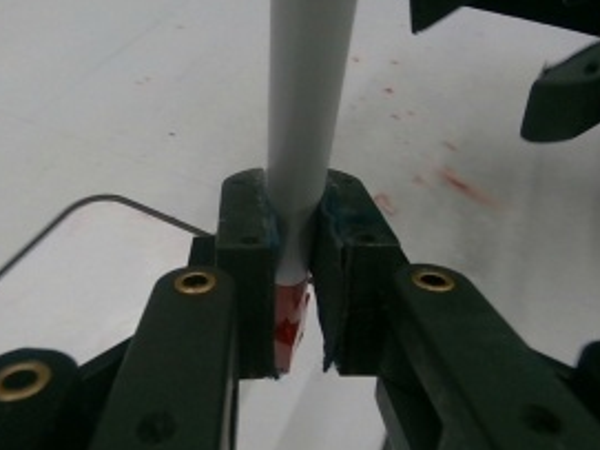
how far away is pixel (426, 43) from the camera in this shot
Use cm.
36.1 cm
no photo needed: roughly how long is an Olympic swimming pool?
An Olympic swimming pool is 50 metres long.
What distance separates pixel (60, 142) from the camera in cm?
24.3 cm
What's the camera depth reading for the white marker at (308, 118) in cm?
7.9 cm
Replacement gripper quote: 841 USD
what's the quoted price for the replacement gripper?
841 USD
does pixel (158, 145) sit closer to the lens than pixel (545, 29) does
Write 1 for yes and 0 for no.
1
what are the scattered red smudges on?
the whitish surface
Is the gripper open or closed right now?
It's closed around a pale cylindrical object.
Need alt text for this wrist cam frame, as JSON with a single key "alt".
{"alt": "Dark gripper jaws around a pale cylindrical object with a red end, above a whitish surface with red marks"}
